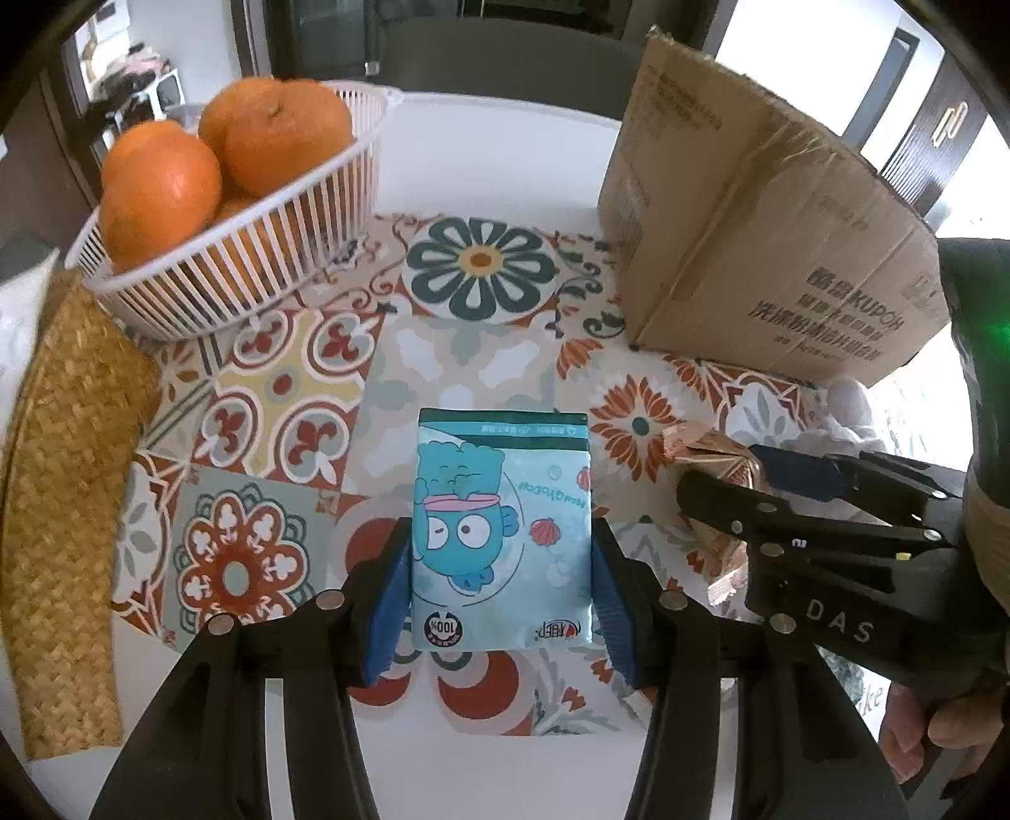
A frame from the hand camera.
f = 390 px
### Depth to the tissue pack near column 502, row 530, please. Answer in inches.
4.1 in

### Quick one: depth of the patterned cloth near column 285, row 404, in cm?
17.5 cm

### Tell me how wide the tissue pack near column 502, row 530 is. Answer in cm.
5.1 cm

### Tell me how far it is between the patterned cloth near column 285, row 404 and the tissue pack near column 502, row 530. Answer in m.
0.136 m

